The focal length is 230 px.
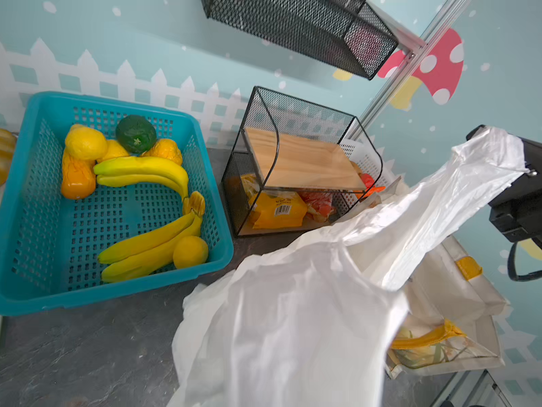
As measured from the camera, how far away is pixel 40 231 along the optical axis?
1.087 ft

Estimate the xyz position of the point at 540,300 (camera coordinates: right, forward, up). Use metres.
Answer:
(0.631, 0.505, -0.212)

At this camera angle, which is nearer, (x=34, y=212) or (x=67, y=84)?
(x=34, y=212)

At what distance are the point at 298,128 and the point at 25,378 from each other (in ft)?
1.862

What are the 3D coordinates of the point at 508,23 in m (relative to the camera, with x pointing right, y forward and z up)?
(0.586, 0.517, 0.414)

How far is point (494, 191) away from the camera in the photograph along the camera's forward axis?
0.193 metres

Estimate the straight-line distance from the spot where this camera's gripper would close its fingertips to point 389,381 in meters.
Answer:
0.538

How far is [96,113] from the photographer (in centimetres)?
44.2

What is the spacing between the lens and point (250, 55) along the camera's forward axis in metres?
0.533

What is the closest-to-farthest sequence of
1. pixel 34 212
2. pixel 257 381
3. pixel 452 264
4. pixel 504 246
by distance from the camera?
pixel 257 381, pixel 34 212, pixel 452 264, pixel 504 246

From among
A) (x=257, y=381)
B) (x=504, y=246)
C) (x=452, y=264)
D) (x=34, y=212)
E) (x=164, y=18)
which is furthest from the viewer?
(x=504, y=246)

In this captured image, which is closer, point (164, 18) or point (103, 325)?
point (103, 325)

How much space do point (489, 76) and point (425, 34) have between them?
219 millimetres

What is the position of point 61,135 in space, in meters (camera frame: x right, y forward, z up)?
(-0.378, 0.427, 0.115)

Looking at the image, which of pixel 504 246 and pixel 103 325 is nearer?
pixel 103 325

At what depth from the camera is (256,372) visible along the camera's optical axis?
0.366 feet

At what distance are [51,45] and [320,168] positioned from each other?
538 millimetres

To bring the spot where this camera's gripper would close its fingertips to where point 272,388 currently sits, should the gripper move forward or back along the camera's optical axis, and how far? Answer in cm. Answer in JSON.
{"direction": "back", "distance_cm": 3.5}

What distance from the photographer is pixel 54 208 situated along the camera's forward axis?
37.5 cm

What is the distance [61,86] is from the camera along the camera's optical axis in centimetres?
45.4

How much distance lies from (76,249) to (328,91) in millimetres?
707

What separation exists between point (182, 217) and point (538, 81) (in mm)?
833

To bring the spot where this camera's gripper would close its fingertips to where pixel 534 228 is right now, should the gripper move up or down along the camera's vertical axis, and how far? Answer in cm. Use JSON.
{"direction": "up", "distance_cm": 2.6}

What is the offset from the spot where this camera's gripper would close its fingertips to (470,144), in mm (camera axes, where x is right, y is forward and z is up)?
(189, 113, 101)

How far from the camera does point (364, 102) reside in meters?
0.793

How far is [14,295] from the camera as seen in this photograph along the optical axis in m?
0.257

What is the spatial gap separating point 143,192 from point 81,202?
97 mm
